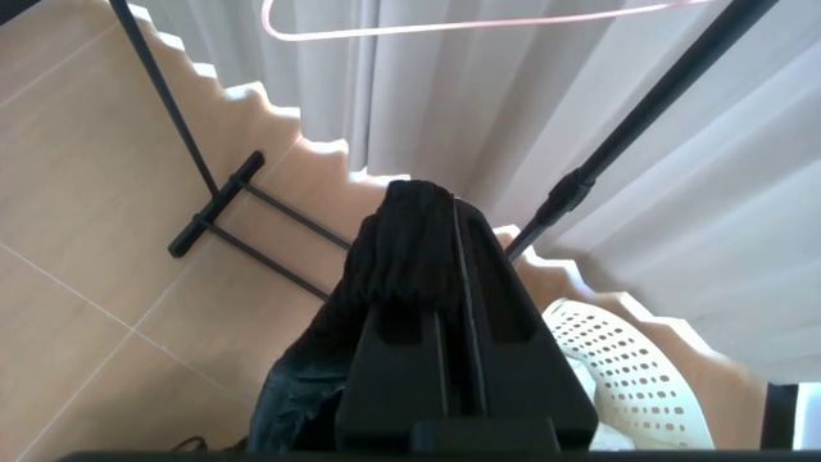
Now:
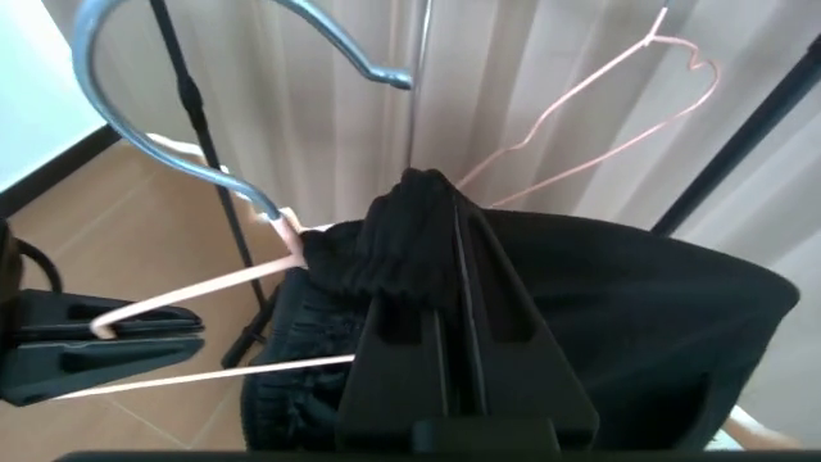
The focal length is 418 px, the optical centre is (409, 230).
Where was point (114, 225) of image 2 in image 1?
[55, 89]
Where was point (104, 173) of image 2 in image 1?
[41, 27]
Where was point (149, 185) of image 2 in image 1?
[96, 47]
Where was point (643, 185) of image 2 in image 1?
[639, 90]
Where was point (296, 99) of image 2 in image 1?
out of view
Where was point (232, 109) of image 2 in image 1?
out of view
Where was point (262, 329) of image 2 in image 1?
[215, 218]
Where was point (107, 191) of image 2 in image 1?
[45, 49]
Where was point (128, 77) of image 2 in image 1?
out of view
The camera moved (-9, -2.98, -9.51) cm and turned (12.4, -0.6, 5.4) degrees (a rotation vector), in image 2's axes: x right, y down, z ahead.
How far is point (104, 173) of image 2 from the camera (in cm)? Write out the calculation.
Same point in image 1: (41, 27)
Lens distortion: small
Corrected for the turn = (41, 27) rotated by (-12.4, 0.6, -5.4) degrees = (61, 162)
Parallax in x = 61 - 104 = -43 px
Pixels from centre = 61 - 409 = -348 px
Depth = (focal length · move right - pixels from centre · move ahead) / parallax = (418 · (-9) - (-348) · (-9.51)) / (-43) = (-3762 - 3309.48) / (-43) = -7071.48 / (-43) = 164.5 cm
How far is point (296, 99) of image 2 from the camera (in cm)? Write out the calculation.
Same point in image 1: out of view, so can't triangulate
Estimated depth ≈ 111.4 cm
